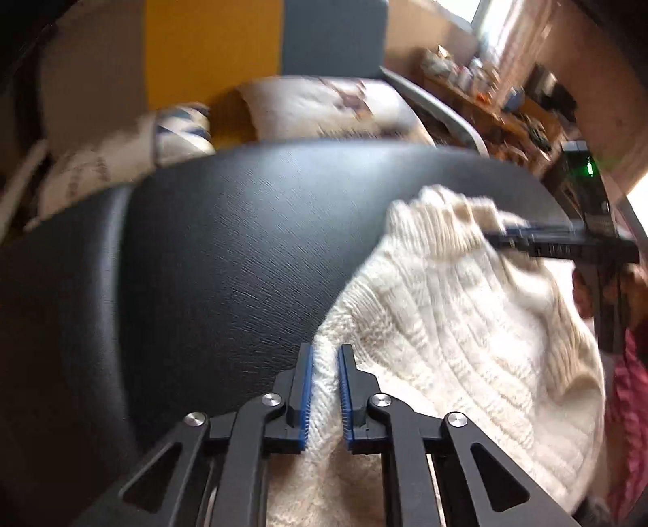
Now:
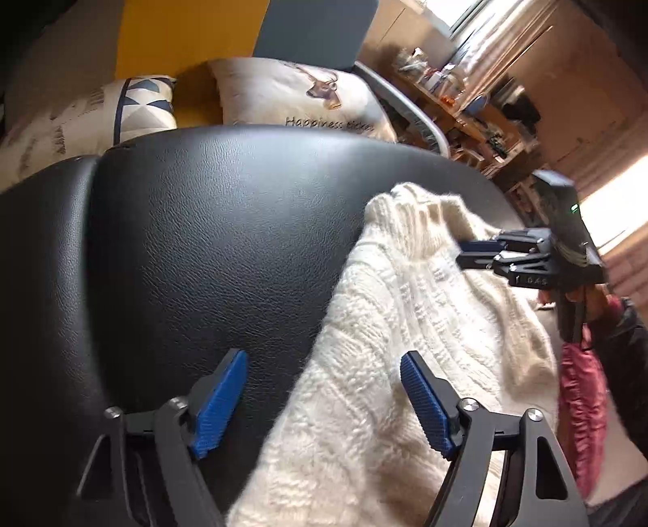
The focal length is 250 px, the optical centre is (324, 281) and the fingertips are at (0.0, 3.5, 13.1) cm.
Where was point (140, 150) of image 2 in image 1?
[172, 175]
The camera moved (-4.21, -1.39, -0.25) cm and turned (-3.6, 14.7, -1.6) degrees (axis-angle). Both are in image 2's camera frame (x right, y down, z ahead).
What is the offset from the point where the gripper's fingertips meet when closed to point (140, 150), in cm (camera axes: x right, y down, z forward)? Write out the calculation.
Same point in image 1: (172, 175)
Lens distortion: significant, but it mostly cancels in the depth
With the camera's turn undone = (172, 175) rotated by (3.6, -14.7, 1.6) degrees = (61, 122)
Shift in x = 61 - 140 = -79 px
Pixels from centre = 61 - 324 = -263 px
Depth = (focal length * move right - pixels from centre * move ahead) / shift = (250 * (-4.21) - (-263) * (-0.25)) / (-79) = (-1052.5 - 65.75) / (-79) = -1118.25 / (-79) = 14.2 cm
Right of the camera: about -15.2 cm
Down from the camera: about -10.8 cm
Offset = (right, down, depth) - fingertips = (-15.2, -10.8, 14.2) - (0.0, 3.5, 13.1) = (-15.2, -14.3, 1.1) cm
Between the fingers? no
